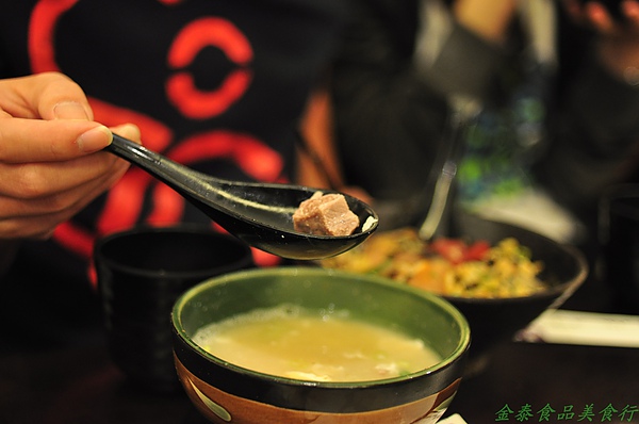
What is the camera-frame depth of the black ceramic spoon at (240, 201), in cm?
40.2
